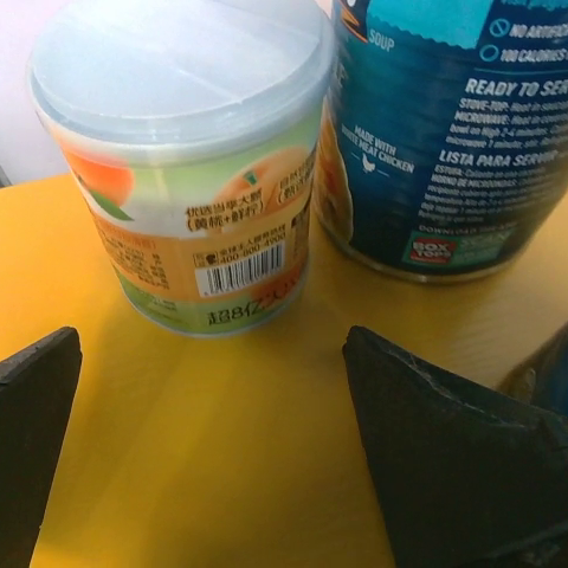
Input: Would the blue can near (457,127) remain out ahead of the end effector after it moves 4 cm forward?
a) Yes
b) No
Output: b
Input: Could you tell me how far to the left or right the small can near (554,379) is from the fingers?
a) 7.5 cm right
b) 7.5 cm left
Output: a
Input: By how much, and which way, is the blue can near (457,127) off to the side of the gripper?
a) 6.1 cm right
b) 6.1 cm left
Output: a
